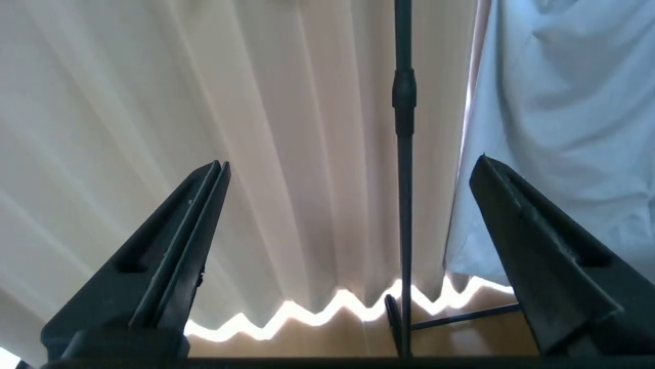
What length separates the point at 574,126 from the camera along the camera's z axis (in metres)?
0.475

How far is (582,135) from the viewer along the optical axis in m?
0.479

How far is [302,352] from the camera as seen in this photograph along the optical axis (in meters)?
0.973

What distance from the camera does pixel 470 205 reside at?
0.640 meters

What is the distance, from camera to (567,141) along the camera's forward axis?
489mm

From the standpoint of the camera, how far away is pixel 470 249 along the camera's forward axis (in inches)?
27.96

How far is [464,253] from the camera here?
0.722 metres

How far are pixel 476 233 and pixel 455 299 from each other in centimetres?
42.2

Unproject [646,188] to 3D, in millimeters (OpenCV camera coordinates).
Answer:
(501, 5, 513)

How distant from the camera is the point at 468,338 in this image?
93.7cm

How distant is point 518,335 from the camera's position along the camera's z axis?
930 mm

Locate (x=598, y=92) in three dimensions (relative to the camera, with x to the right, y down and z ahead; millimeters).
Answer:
(368, -124, 442)

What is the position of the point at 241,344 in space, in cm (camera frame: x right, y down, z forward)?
(-26.0, 49.5, 102.2)

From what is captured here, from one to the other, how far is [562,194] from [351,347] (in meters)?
0.687

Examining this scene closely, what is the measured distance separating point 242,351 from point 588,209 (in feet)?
3.156
